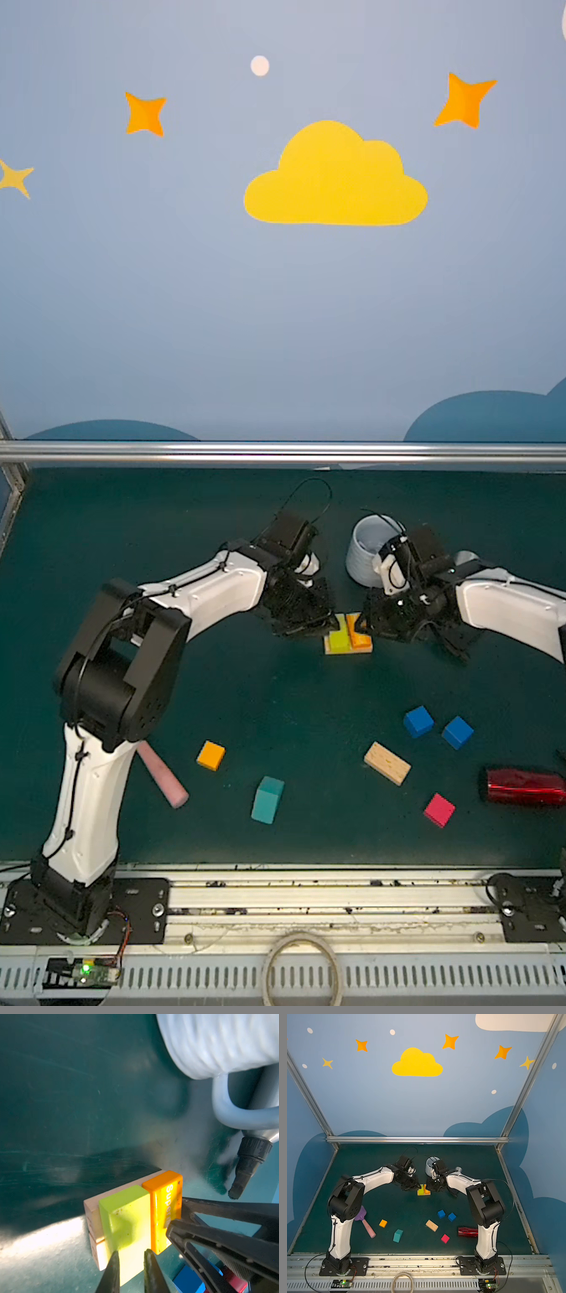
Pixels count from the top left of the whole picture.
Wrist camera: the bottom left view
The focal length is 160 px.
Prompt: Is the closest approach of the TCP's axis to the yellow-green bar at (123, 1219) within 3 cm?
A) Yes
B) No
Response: A) Yes

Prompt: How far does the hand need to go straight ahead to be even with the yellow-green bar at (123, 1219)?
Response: 0.011 m

